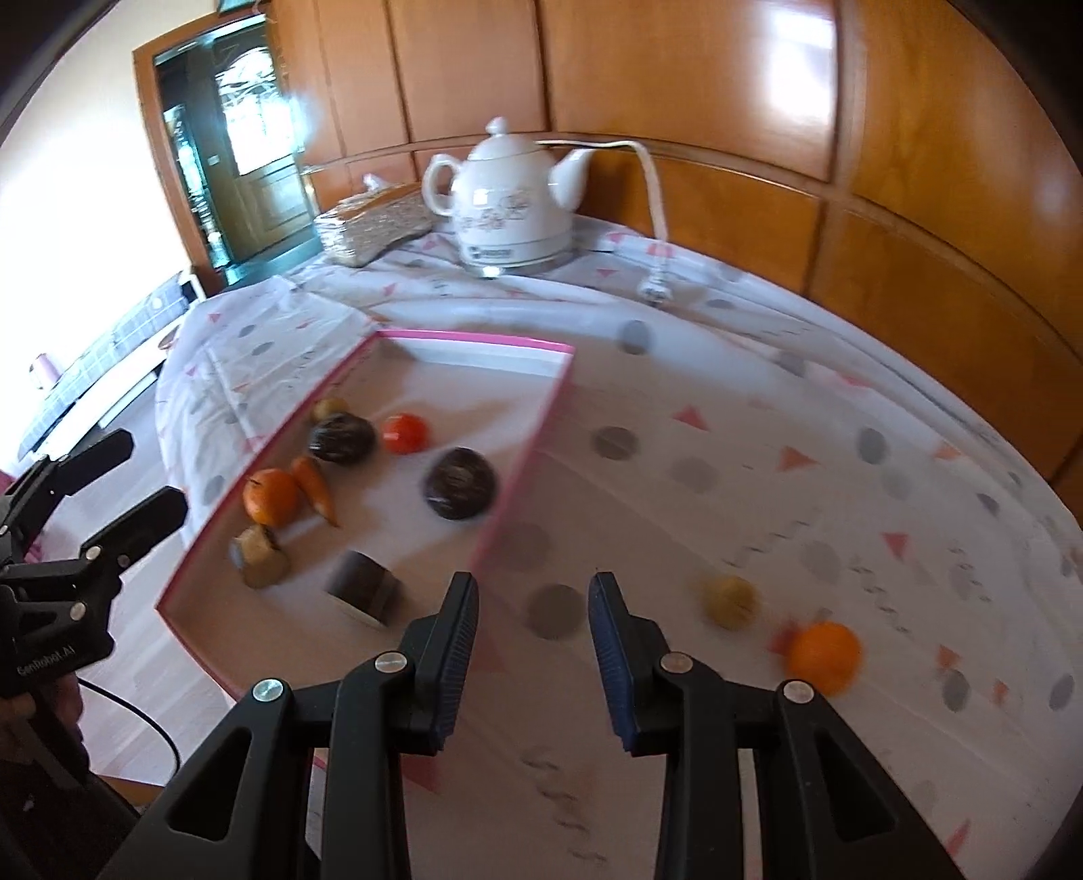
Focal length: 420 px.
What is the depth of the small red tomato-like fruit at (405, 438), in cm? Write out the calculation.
Actual span ≈ 2.9 cm
Edge pixels: (405, 412), (405, 454)
Span in pixels = 454 − 412 = 42 px
Distance from the camera = focal length × actual span / span in pixels = 420 × 2.9 / 42 = 29.0 cm
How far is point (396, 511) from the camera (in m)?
0.246
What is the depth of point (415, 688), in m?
0.072
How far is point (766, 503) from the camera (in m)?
0.236
